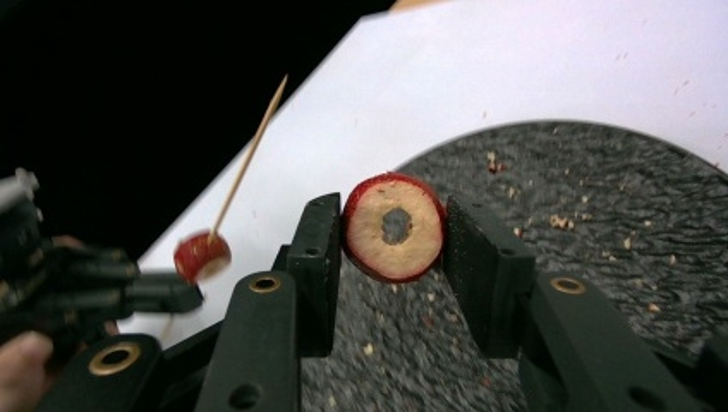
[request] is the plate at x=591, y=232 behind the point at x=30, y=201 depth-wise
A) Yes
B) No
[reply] B)
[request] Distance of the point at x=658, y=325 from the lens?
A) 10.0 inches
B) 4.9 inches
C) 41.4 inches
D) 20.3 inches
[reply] B)
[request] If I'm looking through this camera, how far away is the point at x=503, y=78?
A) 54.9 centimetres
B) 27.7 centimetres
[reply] B)
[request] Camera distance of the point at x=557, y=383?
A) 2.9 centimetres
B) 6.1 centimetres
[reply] B)
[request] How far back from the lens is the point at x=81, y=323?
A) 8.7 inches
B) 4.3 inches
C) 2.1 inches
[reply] A)
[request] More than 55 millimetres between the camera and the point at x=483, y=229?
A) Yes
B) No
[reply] A)
